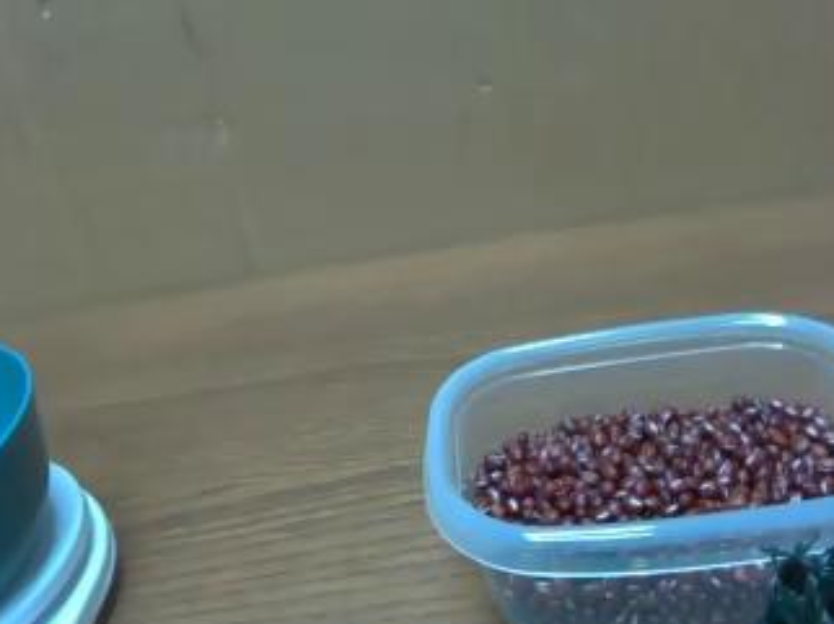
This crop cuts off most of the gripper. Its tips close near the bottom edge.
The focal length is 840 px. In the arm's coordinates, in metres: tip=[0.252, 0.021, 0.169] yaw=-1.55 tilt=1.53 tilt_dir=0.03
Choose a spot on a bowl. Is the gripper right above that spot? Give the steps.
Bowl: pixel (641, 589)
Where the gripper would land: below the image
Error right in the image ≈ 0.058 m
Error up in the image ≈ 0.116 m
Image right, in the arm's axes = (cos(yaw), sin(yaw)) = (cos(-1.55), sin(-1.55)) = (0.021, -1.000)
Image up, in the arm's axes = (-sin(yaw), cos(yaw)) = (1.000, 0.021)
Move = error right × image right + error up × image up = 0.058 × (0.021, -1.000) + 0.116 × (1.000, 0.021) = (0.117, -0.056) m
Target = tip + move = (0.252, 0.021) + (0.117, -0.056) = (0.369, -0.035) m
Distance to move = √(0.117² + (-0.056)²) = 0.130 m
Lined up (within 0.02 m)? 0.130 ≥ 0.02, so no
